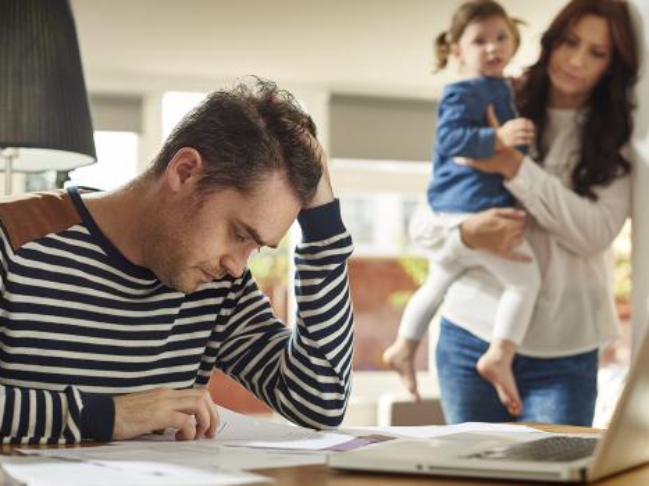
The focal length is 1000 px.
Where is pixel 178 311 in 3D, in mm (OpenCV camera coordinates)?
(-206, 97, 1421)

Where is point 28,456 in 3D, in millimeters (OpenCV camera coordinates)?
(-275, 198, 937)

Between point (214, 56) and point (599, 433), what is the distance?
16.4ft

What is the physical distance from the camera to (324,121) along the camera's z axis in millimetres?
6696

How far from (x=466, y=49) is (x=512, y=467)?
6.31 feet

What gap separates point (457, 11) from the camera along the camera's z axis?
8.63 ft

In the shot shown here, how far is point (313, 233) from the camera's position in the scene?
1428mm

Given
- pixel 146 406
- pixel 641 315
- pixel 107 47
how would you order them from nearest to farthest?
pixel 146 406 < pixel 641 315 < pixel 107 47

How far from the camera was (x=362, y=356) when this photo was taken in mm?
7770

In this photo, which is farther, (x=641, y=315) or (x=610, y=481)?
(x=641, y=315)

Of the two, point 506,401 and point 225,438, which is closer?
point 225,438

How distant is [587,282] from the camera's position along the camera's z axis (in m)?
2.24

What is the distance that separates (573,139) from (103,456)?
5.20ft

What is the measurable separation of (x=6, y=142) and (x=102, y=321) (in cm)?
121

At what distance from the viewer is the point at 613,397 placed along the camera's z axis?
351cm

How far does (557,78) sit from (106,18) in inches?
138

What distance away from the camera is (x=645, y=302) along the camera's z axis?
215 centimetres

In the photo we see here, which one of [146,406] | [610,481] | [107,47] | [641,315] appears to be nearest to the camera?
[610,481]

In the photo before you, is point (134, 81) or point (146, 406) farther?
point (134, 81)

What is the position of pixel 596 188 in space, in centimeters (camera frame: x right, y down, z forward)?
(60, -12, 220)

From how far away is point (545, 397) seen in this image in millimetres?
2192

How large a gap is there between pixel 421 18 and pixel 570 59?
3156 millimetres

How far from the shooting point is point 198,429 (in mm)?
1168
